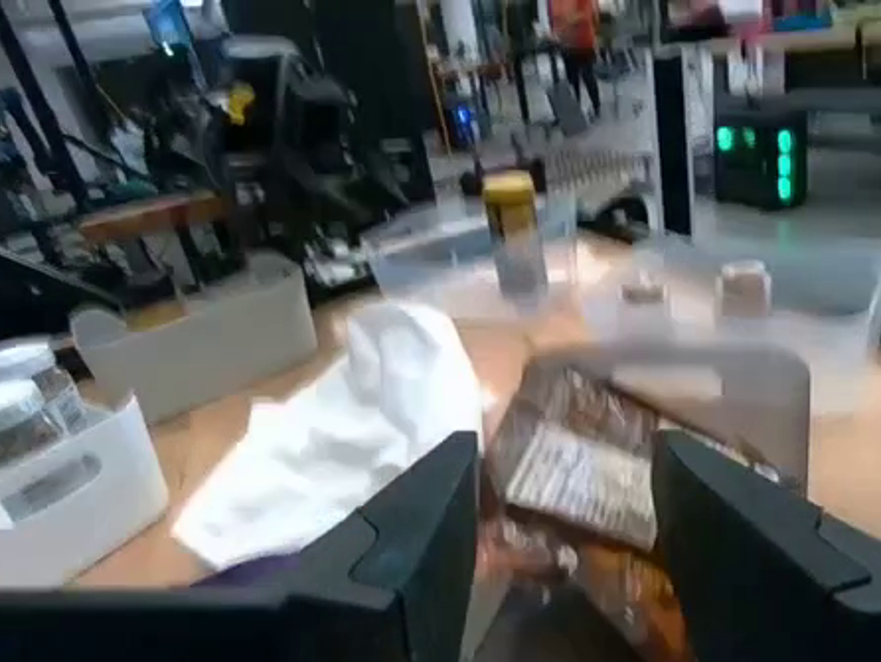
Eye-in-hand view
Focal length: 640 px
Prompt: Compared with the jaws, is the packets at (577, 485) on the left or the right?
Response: Right.

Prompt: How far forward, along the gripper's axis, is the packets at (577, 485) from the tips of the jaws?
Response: 14.1 centimetres.

